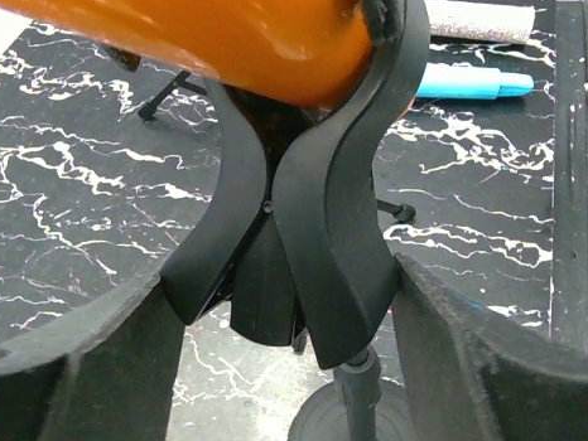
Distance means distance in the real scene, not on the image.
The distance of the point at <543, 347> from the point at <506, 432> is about 17 mm.
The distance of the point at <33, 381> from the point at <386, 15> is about 68 mm.
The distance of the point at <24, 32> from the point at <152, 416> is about 746 mm.
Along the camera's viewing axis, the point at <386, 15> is 72 mm out.
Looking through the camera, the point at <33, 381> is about 60 mm away.
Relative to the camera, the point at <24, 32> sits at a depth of 691 mm.
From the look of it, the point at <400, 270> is 135 mm from the camera.
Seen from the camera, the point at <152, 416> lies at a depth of 111 mm.
